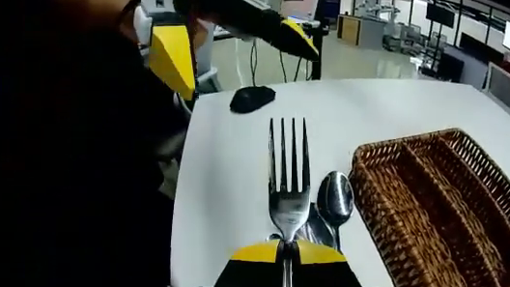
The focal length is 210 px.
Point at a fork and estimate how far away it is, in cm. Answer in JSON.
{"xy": [293, 208], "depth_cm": 12.9}
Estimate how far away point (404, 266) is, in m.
0.142
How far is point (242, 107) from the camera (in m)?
0.393
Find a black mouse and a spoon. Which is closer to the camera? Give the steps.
Black mouse: at (249, 98), depth ≈ 39.5 cm
Spoon: at (335, 194), depth ≈ 22.3 cm
Compare the depths: 22.3 < 39.5
Answer: spoon
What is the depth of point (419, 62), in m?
3.756
